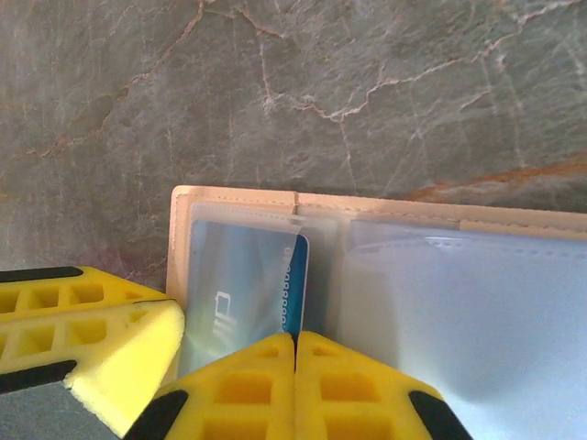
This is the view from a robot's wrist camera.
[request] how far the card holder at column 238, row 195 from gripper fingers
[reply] approximately 0.053 m
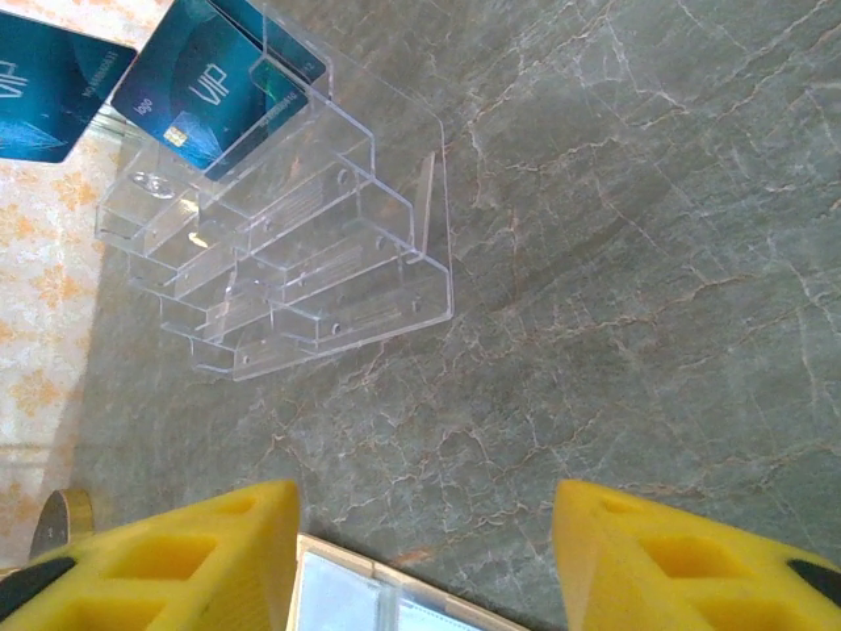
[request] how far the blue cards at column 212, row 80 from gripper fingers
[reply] approximately 0.194 m
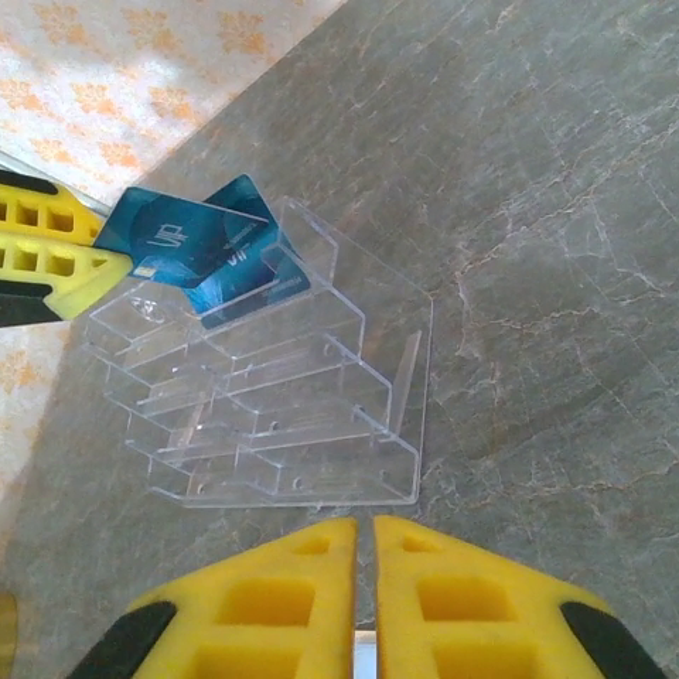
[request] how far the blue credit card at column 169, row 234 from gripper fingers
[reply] approximately 0.168 m
